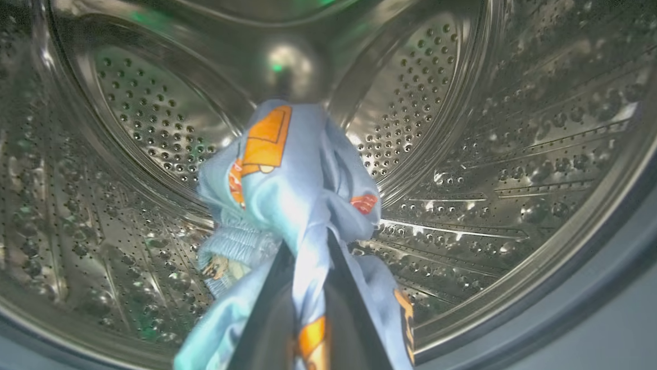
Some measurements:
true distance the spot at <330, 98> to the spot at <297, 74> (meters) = 0.046
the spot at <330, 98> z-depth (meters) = 0.314
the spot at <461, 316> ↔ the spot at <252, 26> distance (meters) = 0.295
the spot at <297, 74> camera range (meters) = 0.295
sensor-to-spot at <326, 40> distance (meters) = 0.275
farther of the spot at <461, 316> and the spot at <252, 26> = spot at <252, 26>
